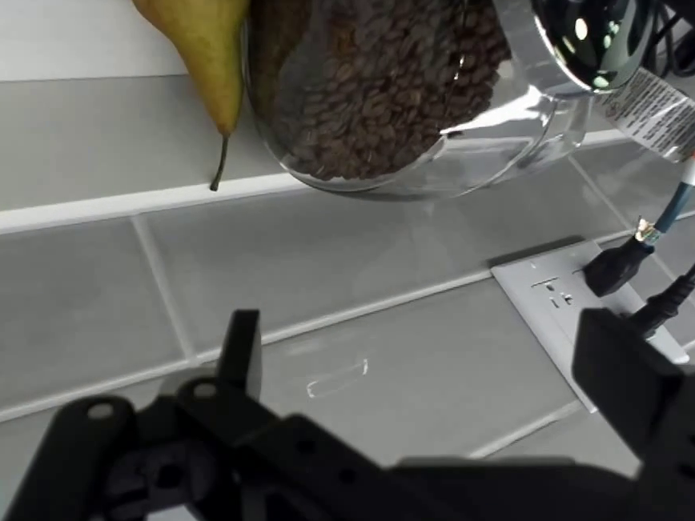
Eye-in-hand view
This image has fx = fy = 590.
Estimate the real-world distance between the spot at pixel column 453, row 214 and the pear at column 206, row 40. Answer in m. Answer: about 0.223 m
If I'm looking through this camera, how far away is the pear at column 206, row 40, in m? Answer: about 0.319 m
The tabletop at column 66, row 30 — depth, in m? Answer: about 0.340 m
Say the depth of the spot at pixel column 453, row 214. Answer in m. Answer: about 0.452 m
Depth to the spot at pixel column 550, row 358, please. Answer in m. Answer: about 0.403 m
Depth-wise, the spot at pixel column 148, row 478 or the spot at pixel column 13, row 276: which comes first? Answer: the spot at pixel column 148, row 478
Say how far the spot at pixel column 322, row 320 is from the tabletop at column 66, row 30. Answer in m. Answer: about 0.231 m
